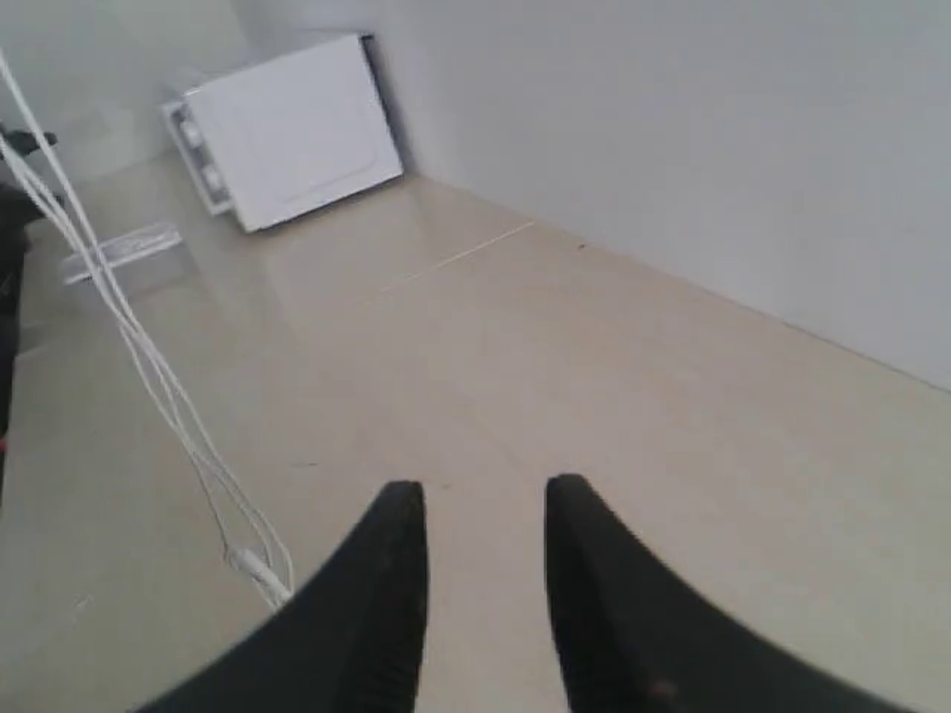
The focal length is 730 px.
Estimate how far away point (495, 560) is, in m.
0.519
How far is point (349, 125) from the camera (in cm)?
126.9
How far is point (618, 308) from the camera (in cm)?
77.1
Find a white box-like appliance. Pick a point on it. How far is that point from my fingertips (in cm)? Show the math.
Where the fingertips would meet: pixel (483, 538), depth ≈ 12.0 cm
White box-like appliance: pixel (290, 134), depth ≈ 122.8 cm
Ahead = object depth − fingertip depth = 122.8 − 12.0 = 110.8 cm
Right of the fingertips ≈ -30.8 cm
Down from the fingertips ≈ -36.4 cm
Straight-line distance = √(ahead² + right² + down²) = √(110.8² + (-30.8)² + (-36.4)²) = 120.6 cm
